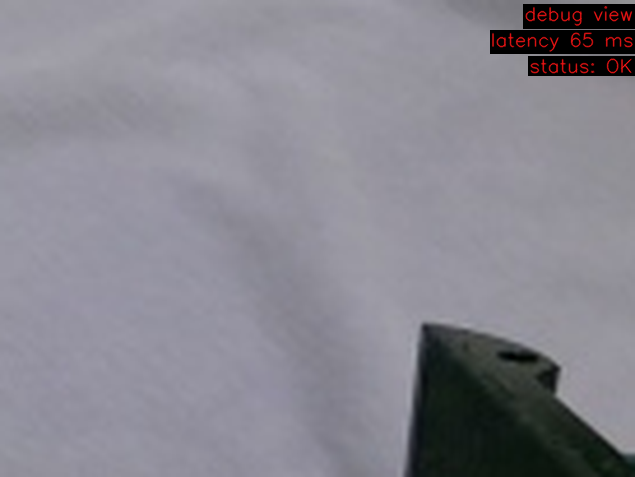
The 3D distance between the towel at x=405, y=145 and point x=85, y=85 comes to 9.2 centimetres.
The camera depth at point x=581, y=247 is 28.2 centimetres.
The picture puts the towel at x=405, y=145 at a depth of 29.7 centimetres.
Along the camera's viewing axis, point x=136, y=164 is 27.2 centimetres out.
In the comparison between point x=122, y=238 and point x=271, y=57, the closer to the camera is point x=122, y=238.
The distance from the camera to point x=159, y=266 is 24.8 centimetres.
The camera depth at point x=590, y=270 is 27.7 centimetres.
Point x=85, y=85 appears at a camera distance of 29.0 centimetres.
